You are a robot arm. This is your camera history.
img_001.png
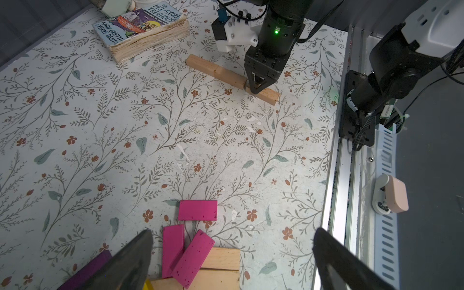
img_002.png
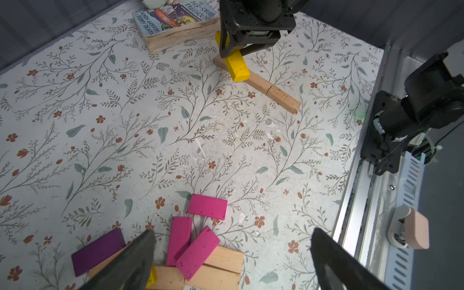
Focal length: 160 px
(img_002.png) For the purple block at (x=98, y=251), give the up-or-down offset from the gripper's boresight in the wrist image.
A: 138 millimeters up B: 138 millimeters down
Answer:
B
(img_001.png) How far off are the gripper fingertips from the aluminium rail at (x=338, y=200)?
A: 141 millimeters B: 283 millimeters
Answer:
B
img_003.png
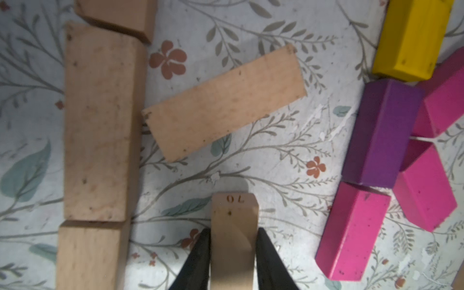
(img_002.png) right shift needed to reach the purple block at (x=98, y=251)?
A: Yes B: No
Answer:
B
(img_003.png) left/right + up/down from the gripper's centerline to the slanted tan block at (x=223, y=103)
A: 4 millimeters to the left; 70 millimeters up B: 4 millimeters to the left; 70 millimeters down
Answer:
A
